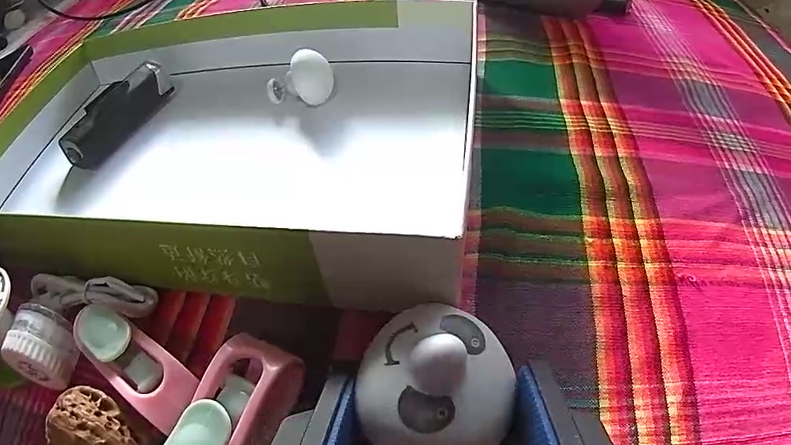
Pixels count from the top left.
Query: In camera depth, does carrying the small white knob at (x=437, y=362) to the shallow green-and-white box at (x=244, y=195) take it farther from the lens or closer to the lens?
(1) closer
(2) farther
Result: 2
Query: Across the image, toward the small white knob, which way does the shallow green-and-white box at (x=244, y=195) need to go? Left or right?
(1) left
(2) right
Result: 2
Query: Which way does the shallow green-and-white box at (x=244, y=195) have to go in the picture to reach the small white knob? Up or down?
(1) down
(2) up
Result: 1
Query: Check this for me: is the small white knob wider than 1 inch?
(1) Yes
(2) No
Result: 2
